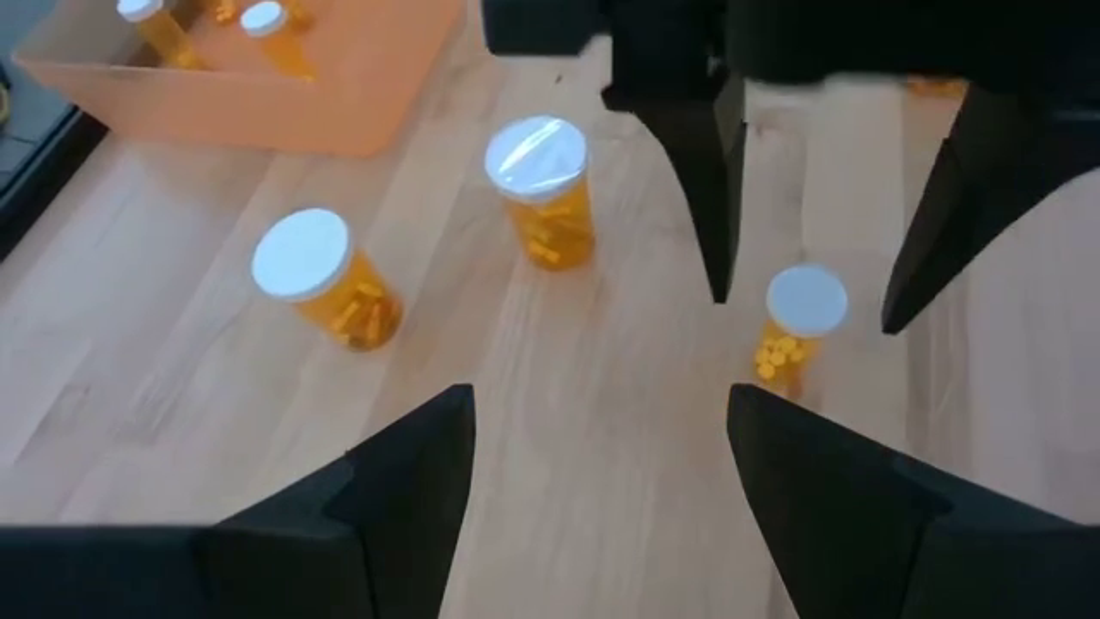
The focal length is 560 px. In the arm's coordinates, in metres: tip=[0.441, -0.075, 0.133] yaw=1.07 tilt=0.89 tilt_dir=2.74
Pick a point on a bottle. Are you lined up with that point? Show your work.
Bottle: at (150, 26)
Going straight down, the gripper lands at: (624, 531)
Gap right in the picture ≈ -0.298 m
Gap up in the picture ≈ 0.322 m
Picture right, in the arm's axes = (cos(yaw), sin(yaw)) = (cos(1.07), sin(1.07)) = (0.480, 0.877)
Picture up, in the arm's axes = (-sin(yaw), cos(yaw)) = (-0.877, 0.480)
Move = gap right · picture right + gap up · picture up = -0.298 · (0.480, 0.877) + 0.322 · (-0.877, 0.480) = (-0.425, -0.107) m
Goal = tip + move = (0.441, -0.075) + (-0.425, -0.107) = (0.016, -0.182) m
Distance to move = √((-0.425)² + (-0.107)²) = 0.438 m
Lined up (within 0.02 m)? 0.438 ≥ 0.02, so no
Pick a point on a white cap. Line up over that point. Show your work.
White cap: at (537, 153)
Going straight down, the gripper lands at: (624, 531)
Gap right in the picture ≈ -0.026 m
Gap up in the picture ≈ 0.144 m
Picture right, in the arm's axes = (cos(yaw), sin(yaw)) = (cos(1.07), sin(1.07)) = (0.480, 0.877)
Picture up, in the arm's axes = (-sin(yaw), cos(yaw)) = (-0.877, 0.480)
Move = gap right · picture right + gap up · picture up = -0.026 · (0.480, 0.877) + 0.144 · (-0.877, 0.480) = (-0.139, 0.046) m
Goal = tip + move = (0.441, -0.075) + (-0.139, 0.046) = (0.302, -0.029) m
Distance to move = √((-0.139)² + 0.046²) = 0.146 m
Already lined up (within 0.02 m)? 0.146 ≥ 0.02, so no
